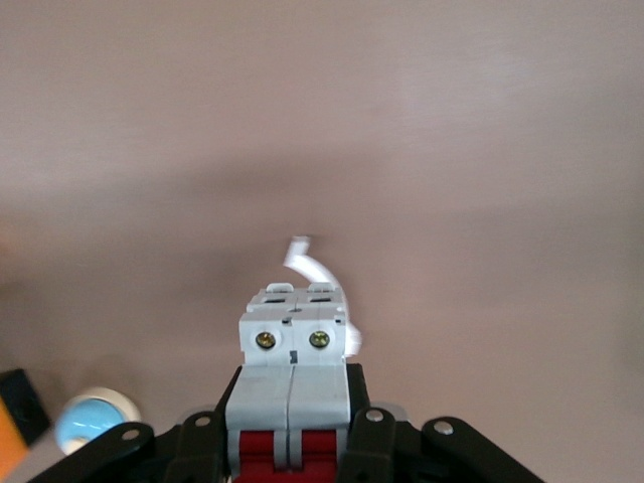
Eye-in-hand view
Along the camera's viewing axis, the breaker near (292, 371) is 13 centimetres out.
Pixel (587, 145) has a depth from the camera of 29 centimetres.
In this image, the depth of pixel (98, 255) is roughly 33 centimetres.
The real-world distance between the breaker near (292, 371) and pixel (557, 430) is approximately 35 centimetres.
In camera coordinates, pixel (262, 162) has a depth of 31 centimetres.
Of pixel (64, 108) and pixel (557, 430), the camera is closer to pixel (64, 108).
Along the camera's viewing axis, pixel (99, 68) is 29 centimetres out.
